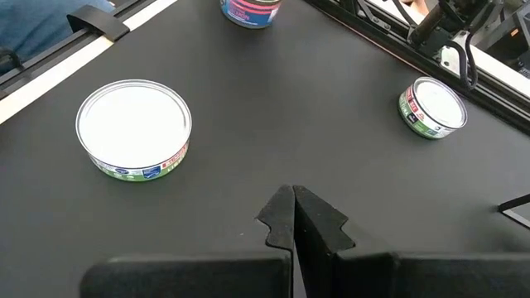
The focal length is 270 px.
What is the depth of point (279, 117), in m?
0.304
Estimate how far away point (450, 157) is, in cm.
36.0
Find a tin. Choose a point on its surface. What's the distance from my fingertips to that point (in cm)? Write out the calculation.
Where the fingertips would meet: pixel (294, 196), depth: about 10.9 cm
Tin: pixel (133, 119), depth: about 21.7 cm
Forward = object depth - fingertip depth = 21.7 - 10.9 = 10.8 cm
Right of the fingertips: about -12.0 cm
Down from the fingertips: about -4.4 cm
Distance = sqrt(forward^2 + right^2 + down^2) = sqrt(10.8^2 + (-12.0)^2 + (-4.4)^2) = 16.7 cm
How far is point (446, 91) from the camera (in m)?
0.377
